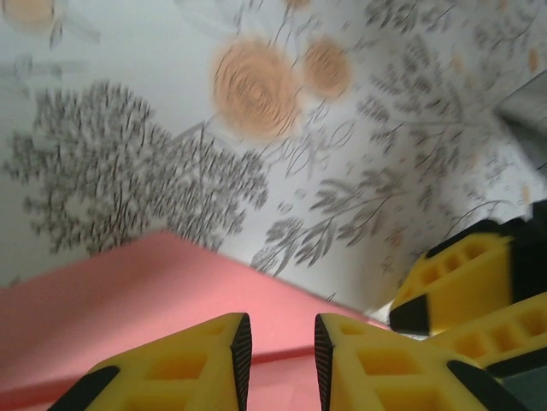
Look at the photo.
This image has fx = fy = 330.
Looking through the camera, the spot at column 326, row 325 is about 3 inches away.
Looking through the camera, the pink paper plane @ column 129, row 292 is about 4 inches away.
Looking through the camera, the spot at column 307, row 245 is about 6 inches away.
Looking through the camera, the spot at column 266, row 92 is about 6 inches away.
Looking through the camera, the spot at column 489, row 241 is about 6 inches away.
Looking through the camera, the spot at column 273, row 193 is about 6 inches away.
